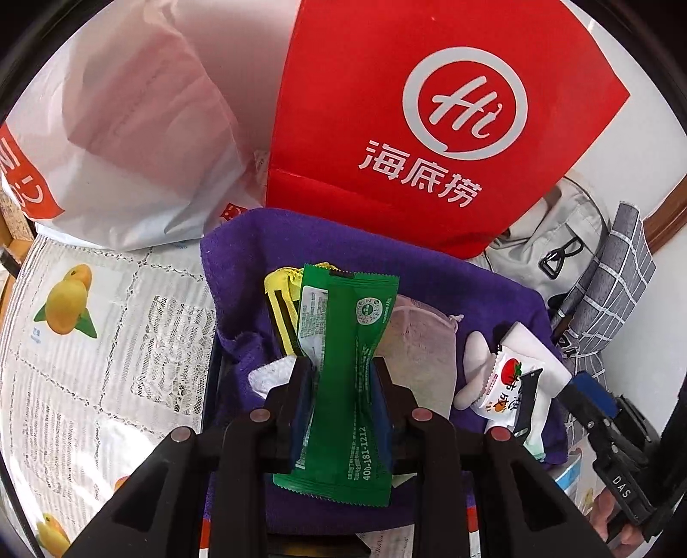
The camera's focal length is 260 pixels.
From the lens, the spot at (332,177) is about 18.5 centimeters away.
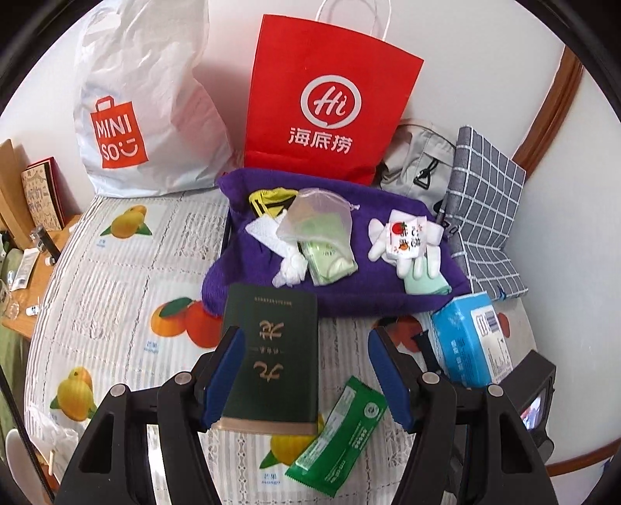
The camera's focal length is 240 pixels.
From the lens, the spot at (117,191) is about 27.0 centimeters away.
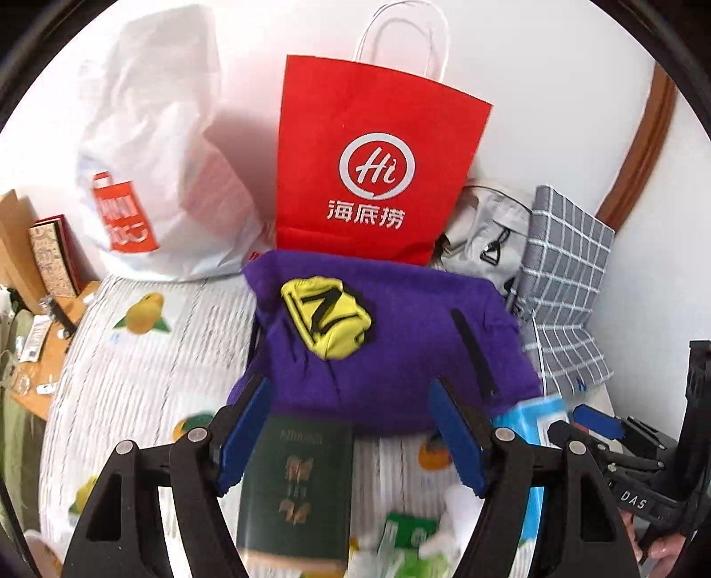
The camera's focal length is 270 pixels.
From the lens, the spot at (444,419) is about 9.5 centimeters away.
